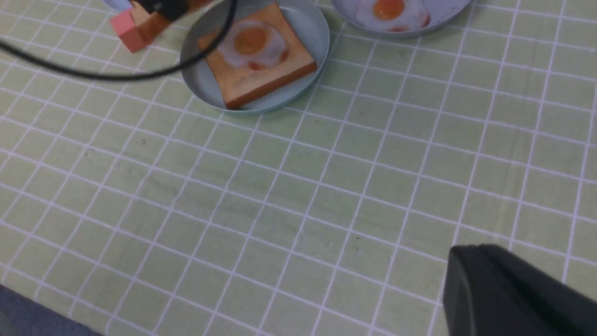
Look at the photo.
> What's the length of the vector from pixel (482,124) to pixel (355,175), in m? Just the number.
0.141
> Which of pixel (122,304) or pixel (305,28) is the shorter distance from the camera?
pixel (122,304)
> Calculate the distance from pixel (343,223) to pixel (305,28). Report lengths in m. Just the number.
0.260
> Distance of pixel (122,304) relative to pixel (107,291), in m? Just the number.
0.023
